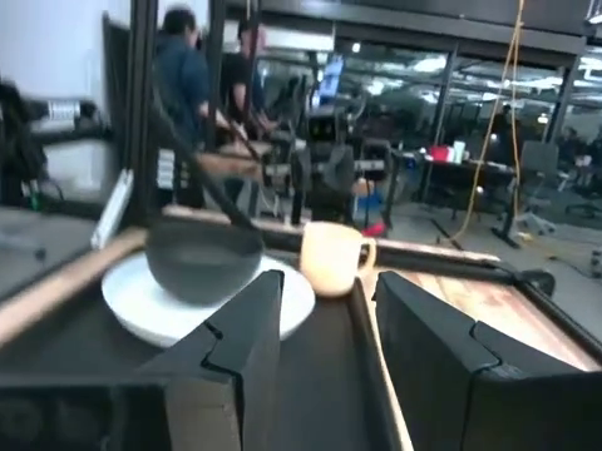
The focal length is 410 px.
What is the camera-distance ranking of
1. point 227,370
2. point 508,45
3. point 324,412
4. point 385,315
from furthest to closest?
point 508,45, point 324,412, point 385,315, point 227,370

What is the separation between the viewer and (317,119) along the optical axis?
603 millimetres

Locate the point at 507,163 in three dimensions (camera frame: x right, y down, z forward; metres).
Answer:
(2.112, -0.636, 4.169)

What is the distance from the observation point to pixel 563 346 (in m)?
0.558

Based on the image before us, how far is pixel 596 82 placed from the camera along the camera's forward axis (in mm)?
4246

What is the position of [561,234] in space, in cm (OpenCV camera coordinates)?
(286.7, 10.4, 447.8)

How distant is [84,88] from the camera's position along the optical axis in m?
3.691

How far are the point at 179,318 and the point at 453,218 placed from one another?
4.262m

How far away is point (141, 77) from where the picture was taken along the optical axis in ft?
2.330

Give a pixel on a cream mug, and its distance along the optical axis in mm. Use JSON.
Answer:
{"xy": [334, 258], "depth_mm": 580}

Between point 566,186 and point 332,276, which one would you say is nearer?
point 332,276

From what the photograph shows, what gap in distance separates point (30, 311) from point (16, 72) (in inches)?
163.41

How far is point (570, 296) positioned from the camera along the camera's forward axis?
10.464 ft

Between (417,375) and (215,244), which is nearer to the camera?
(417,375)

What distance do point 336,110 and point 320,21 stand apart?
396.7cm

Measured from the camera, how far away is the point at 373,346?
44.8cm

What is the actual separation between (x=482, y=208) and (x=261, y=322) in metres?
4.636

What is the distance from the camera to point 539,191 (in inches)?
174.34
